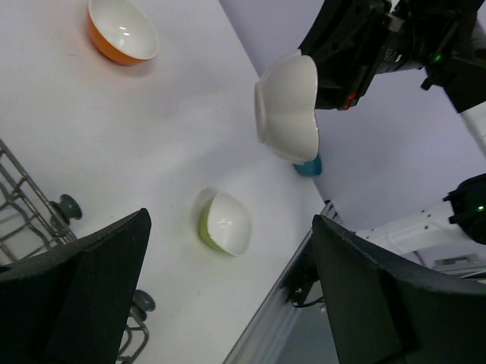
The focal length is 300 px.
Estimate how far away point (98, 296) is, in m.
0.098
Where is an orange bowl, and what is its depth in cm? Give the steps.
Position in the image: (121, 31)
Edges: (89, 32), (156, 32)
Size in pixels = 156 − 89 = 67 px
Real size ≈ 11.1 cm
Distance from the camera = focal length × real size / size in pixels = 300 × 11.1 / 67 = 49.7 cm
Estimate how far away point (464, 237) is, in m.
0.464
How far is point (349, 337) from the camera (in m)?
0.096
